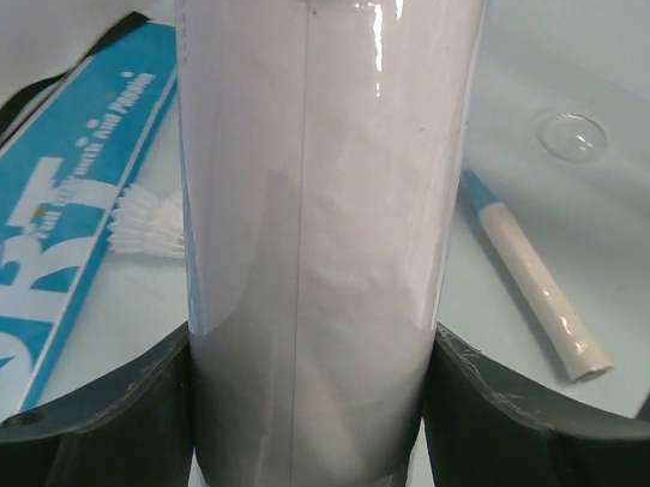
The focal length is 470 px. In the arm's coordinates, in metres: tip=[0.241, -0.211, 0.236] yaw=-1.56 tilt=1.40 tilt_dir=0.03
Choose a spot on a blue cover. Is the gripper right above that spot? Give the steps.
Blue cover: pixel (19, 241)
Going straight down, the gripper lands at: (314, 324)
Error right in the image ≈ -0.293 m
Error up in the image ≈ 0.177 m
Image right, in the arm's axes = (cos(yaw), sin(yaw)) = (cos(-1.56), sin(-1.56)) = (0.011, -1.000)
Image up, in the arm's axes = (-sin(yaw), cos(yaw)) = (1.000, 0.011)
Move = error right × image right + error up × image up = -0.293 × (0.011, -1.000) + 0.177 × (1.000, 0.011) = (0.174, 0.295) m
New position = tip + move = (0.241, -0.211) + (0.174, 0.295) = (0.415, 0.084) m
Length of the move = √(0.174² + 0.295²) = 0.342 m
Lined up (within 0.02 m)? 0.342 ≥ 0.02, so no
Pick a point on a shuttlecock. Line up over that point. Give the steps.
Shuttlecock: pixel (146, 226)
Going straight down, the gripper lands at: (314, 324)
Error right in the image ≈ -0.162 m
Error up in the image ≈ 0.173 m
Image right, in the arm's axes = (cos(yaw), sin(yaw)) = (cos(-1.56), sin(-1.56)) = (0.011, -1.000)
Image up, in the arm's axes = (-sin(yaw), cos(yaw)) = (1.000, 0.011)
Move = error right × image right + error up × image up = -0.162 × (0.011, -1.000) + 0.173 × (1.000, 0.011) = (0.171, 0.164) m
New position = tip + move = (0.241, -0.211) + (0.171, 0.164) = (0.412, -0.047) m
Length of the move = √(0.171² + 0.164²) = 0.237 m
Lined up to begin with (within 0.02 m)? 0.237 ≥ 0.02, so no
